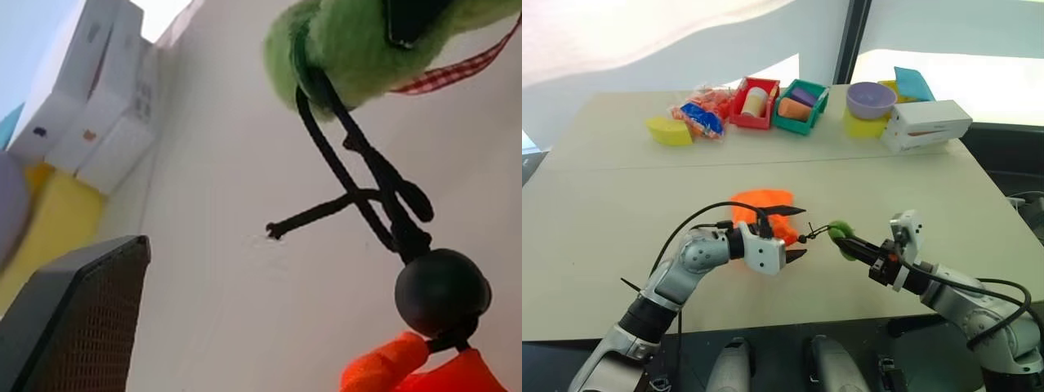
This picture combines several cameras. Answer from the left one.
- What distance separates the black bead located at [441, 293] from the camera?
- 114 millimeters
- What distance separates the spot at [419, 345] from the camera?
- 121 millimeters
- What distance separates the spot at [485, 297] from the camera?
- 116 millimeters
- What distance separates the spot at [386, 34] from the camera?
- 131 millimeters
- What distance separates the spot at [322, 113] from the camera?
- 138 millimeters
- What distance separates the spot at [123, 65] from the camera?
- 526 millimeters
